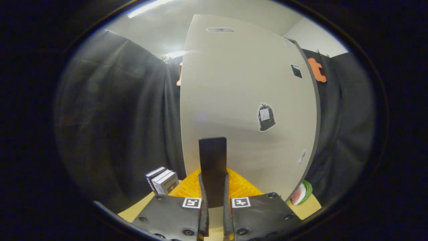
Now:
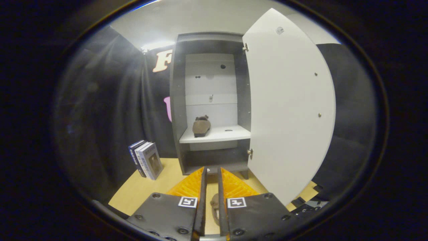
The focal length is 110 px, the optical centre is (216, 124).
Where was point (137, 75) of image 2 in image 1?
[160, 88]
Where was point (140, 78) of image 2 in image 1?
[163, 91]
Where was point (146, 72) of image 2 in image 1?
[170, 85]
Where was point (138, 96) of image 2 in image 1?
[162, 111]
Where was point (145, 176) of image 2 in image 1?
hidden
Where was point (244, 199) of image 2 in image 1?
on the gripper
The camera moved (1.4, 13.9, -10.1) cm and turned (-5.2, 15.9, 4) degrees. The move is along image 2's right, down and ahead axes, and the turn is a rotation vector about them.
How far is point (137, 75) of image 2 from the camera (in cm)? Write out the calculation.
Match in image 1: (160, 88)
Lens distortion: too large to triangulate
Depth by eye ≈ 75.7 cm
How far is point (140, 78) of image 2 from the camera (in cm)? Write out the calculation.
Match in image 1: (163, 91)
Lens distortion: too large to triangulate
Depth by eye ≈ 79.4 cm
